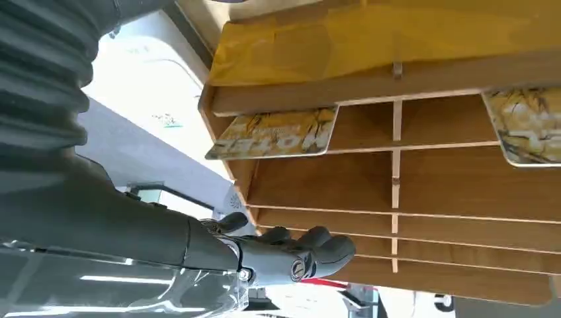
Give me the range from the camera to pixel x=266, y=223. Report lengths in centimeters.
About 22.2 centimeters
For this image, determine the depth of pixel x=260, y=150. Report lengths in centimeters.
About 11.7 centimeters
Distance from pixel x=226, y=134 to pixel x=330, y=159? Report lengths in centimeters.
About 9.4 centimeters
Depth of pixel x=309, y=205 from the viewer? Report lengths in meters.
About 0.193 meters
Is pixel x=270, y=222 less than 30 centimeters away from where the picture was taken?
Yes
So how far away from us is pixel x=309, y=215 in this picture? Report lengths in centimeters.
About 21.3 centimeters
